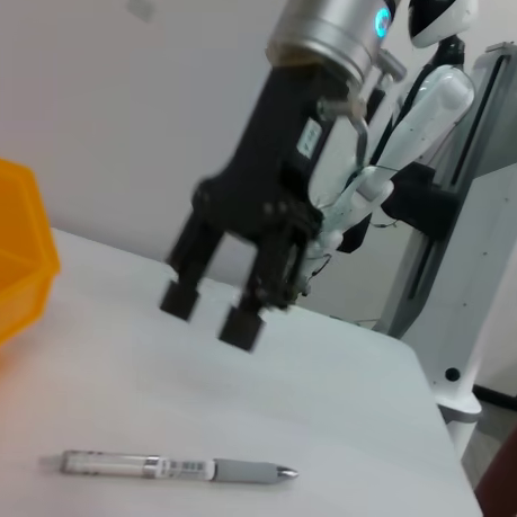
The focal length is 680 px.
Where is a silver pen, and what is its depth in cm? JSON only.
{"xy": [78, 463], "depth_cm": 36.1}
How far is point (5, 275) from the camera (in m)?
0.465
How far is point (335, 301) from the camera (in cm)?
241.3
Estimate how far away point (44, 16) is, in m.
0.736
